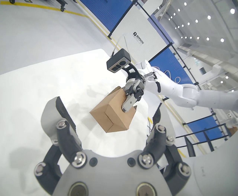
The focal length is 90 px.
Quick sanity check: the brown cardboard carton at (111, 114) more than 1 foot out from the camera? (yes/no)
no
How far is point (186, 41) from where the picture was taken in feet?
15 feet
Quick check: how far is point (186, 41) from the brown cardboard carton at (111, 114) in feet?
22 feet
Distance of point (133, 12) from the lens in feet?
7 feet
what depth is point (172, 104) at
I need it in feet.
10 feet
the depth at point (186, 138) in feet?
6 feet
Please tell me the depth of point (101, 11) as seen from the camera. I need it in feet.
8 feet
